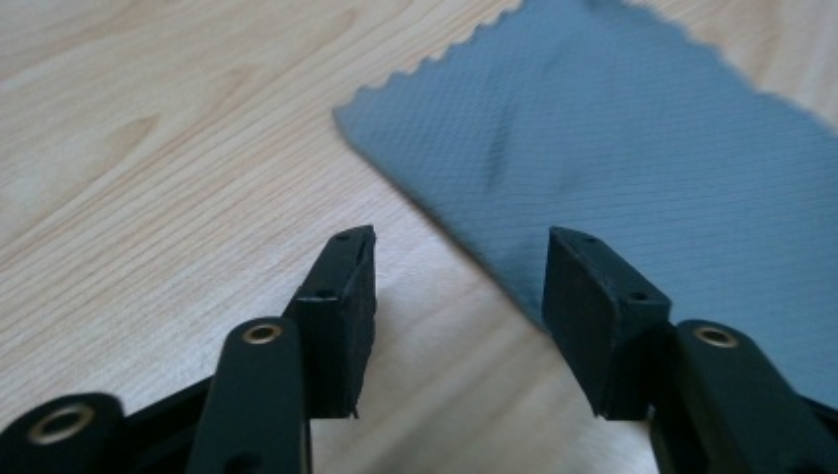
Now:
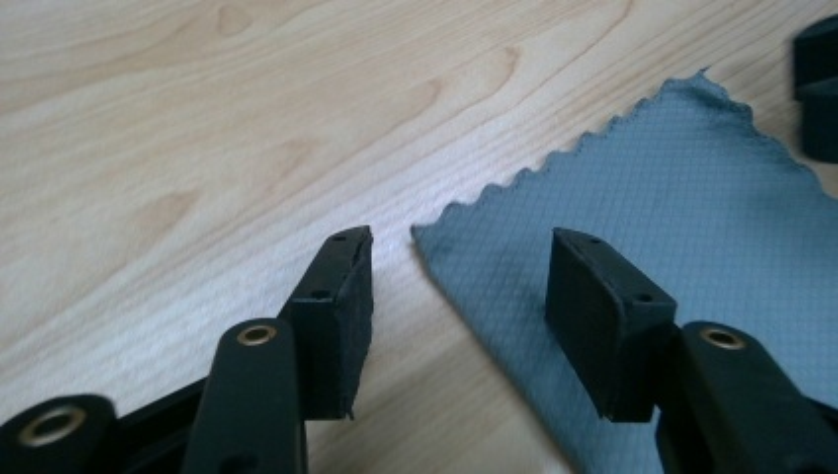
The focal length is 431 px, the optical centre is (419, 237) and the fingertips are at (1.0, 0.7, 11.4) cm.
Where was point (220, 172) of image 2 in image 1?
[175, 99]
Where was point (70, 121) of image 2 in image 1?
[49, 80]
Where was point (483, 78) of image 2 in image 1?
[391, 2]
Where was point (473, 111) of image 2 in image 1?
[384, 28]
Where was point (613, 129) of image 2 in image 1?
[504, 20]
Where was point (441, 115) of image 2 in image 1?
[357, 34]
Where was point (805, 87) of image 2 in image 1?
out of view
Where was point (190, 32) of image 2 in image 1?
[142, 3]
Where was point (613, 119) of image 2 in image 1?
[503, 11]
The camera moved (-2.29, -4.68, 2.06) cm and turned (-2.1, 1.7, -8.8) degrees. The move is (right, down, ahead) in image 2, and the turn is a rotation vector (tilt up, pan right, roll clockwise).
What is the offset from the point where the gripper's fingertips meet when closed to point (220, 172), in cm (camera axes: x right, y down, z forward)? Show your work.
In image 1: (175, 99)
Lens distortion: small
Without the rotation = (175, 99) rotated by (2.1, -1.7, 8.8) degrees = (180, 41)
Parallax in y = 41 - 172 = -131 px
Pixels from centre = 41 - 237 = -196 px
Depth = (focal length · move down - pixels from centre · move ahead) / parallax = (431 · (-4.68) - (-196) · 2.06) / (-131) = (-2017.08 - (-403.76)) / (-131) = -1613.32 / (-131) = 12.3 cm
Right of the camera = (x - centre x) · depth / focal length = (220 - 419) · 12.3 / 431 = -5.7 cm
Down from the camera = (y - centre y) · depth / focal length = (172 - 237) · 12.3 / 431 = -1.9 cm
From the fingertips = (right, down, depth) - fingertips = (-5.7, -1.9, 12.3) - (1.0, 0.7, 11.4) = (-6.7, -2.6, 0.9) cm
Is that point where the fingertips would close? no
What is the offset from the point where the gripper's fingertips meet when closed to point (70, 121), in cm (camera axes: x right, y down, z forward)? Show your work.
In image 1: (49, 80)
Lens distortion: small
Without the rotation = (49, 80) rotated by (2.1, -1.7, 8.8) degrees = (51, -1)
Parallax in y = -1 - 121 = -122 px
Pixels from centre = -1 - 237 = -238 px
Depth = (focal length · move down - pixels from centre · move ahead) / parallax = (431 · (-4.68) - (-238) · 2.06) / (-122) = (-2017.08 - (-490.28)) / (-122) = -1526.8 / (-122) = 12.5 cm
Right of the camera ≈ -10.3 cm
Down from the camera ≈ -3.4 cm
From the fingertips = (right, down, depth) - fingertips = (-10.3, -3.4, 12.5) - (1.0, 0.7, 11.4) = (-11.3, -4.1, 1.1) cm
Is that point where the fingertips would close? no
